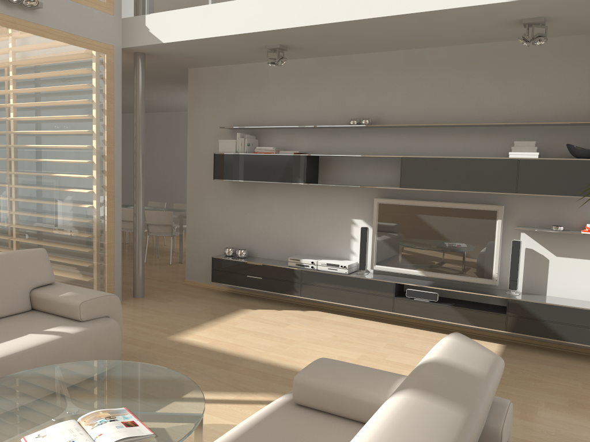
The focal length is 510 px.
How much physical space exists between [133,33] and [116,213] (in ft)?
6.14

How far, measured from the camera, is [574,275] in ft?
14.5

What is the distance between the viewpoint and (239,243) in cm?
612

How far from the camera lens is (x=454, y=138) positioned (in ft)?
15.8

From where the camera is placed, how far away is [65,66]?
188 inches

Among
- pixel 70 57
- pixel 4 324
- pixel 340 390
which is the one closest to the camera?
pixel 340 390

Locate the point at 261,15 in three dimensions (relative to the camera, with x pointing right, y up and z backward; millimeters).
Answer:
(-296, 1802, -4482)

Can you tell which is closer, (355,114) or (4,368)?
(4,368)

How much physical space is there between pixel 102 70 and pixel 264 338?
3.11 metres

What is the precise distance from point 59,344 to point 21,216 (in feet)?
6.11

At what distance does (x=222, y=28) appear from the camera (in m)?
4.69

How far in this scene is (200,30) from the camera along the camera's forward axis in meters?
4.82

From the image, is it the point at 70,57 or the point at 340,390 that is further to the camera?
the point at 70,57

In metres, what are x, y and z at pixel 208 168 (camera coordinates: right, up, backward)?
(-1.06, 0.64, -6.27)

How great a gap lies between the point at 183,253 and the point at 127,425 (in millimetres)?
6783

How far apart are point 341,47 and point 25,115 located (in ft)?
9.72

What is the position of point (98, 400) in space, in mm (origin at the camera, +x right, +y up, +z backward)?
(-934, -855, -2425)

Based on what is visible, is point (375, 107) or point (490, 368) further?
point (375, 107)

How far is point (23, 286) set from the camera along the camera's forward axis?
11.8 feet

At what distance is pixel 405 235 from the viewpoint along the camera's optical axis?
198 inches

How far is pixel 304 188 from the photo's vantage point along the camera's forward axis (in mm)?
5640

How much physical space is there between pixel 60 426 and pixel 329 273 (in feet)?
11.1

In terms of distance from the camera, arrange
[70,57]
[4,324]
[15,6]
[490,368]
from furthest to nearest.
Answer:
1. [70,57]
2. [15,6]
3. [4,324]
4. [490,368]
